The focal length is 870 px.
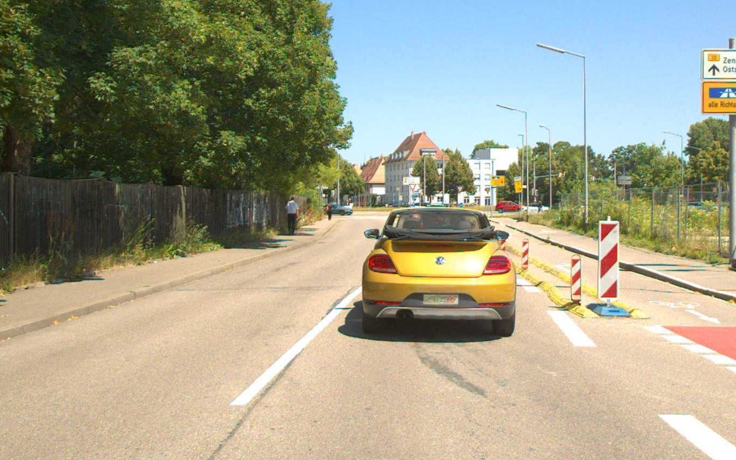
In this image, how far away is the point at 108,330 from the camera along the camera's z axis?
11467 mm

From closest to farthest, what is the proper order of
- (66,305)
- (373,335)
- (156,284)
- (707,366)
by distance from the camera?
1. (707,366)
2. (373,335)
3. (66,305)
4. (156,284)

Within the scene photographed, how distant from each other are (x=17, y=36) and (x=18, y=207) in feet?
18.7

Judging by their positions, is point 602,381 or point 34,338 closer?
point 602,381

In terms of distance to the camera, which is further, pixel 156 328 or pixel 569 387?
pixel 156 328

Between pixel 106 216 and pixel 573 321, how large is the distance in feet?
44.0

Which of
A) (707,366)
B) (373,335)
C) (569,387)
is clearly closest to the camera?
(569,387)

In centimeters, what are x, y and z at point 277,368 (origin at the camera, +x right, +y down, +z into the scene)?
(-84, 123, 825)

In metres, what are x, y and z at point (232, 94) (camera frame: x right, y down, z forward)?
(-4.68, -4.47, 30.39)

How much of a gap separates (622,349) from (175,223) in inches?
775

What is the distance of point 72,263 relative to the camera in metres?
18.1

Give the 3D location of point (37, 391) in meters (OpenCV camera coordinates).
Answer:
(-2.81, 1.30, 7.72)

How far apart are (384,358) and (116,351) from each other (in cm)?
295

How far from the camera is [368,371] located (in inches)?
320

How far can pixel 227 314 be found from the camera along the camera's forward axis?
12569 mm

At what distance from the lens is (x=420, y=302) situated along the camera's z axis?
9.07m

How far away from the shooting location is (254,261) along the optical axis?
24806 millimetres

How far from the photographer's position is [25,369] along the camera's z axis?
8772mm

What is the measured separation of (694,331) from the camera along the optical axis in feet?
35.5

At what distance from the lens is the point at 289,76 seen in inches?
1096

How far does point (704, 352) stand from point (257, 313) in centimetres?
615

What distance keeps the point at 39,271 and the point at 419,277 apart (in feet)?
31.8

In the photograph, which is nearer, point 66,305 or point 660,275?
point 66,305
